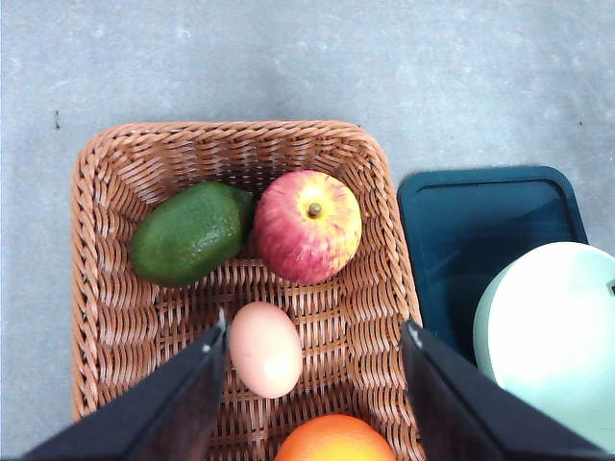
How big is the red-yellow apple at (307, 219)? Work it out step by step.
True size ≈ 7.3 cm
Edges: (307, 170), (307, 283)
Apparent size = 283 - 170 = 113 px
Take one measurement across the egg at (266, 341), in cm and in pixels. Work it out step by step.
True size ≈ 5.6 cm
Edges: (266, 303), (266, 397)
Apparent size = 397 - 303 = 94 px
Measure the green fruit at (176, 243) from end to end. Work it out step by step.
True size ≈ 8.6 cm
Edges: (136, 272), (250, 193)
Apparent size = √((250 - 136)² + (272 - 193)²) = 139 px
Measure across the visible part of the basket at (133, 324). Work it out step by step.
True size ≈ 19.9 cm
Edges: (73, 292), (413, 289)
Apparent size = √((413 - 73)² + (292 - 289)²) = 340 px
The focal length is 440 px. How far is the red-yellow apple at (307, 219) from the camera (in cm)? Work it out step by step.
Distance from the camera = focal length · true size / apparent size = 440 · 7.3 / 113 = 28.4 cm
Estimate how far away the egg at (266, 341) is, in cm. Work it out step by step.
Distance from the camera = focal length · true size / apparent size = 440 · 5.6 / 94 = 26.2 cm
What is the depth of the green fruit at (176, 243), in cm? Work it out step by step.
Distance from the camera = focal length · true size / apparent size = 440 · 8.6 / 139 = 27.2 cm
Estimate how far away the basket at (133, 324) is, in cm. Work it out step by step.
Distance from the camera = focal length · true size / apparent size = 440 · 19.9 / 340 = 25.8 cm
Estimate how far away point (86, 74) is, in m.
0.348
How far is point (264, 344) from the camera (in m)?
0.263
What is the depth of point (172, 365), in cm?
10.0
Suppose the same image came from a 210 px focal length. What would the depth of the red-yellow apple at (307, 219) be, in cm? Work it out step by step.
Distance from the camera = focal length · true size / apparent size = 210 · 7.3 / 113 = 13.6 cm
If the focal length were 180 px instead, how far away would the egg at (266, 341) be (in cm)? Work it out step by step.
Distance from the camera = focal length · true size / apparent size = 180 · 5.6 / 94 = 10.7 cm
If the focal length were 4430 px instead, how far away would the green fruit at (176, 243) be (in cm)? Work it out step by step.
Distance from the camera = focal length · true size / apparent size = 4430 · 8.6 / 139 = 274.1 cm
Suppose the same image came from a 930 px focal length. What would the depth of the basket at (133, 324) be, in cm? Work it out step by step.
Distance from the camera = focal length · true size / apparent size = 930 · 19.9 / 340 = 54.4 cm
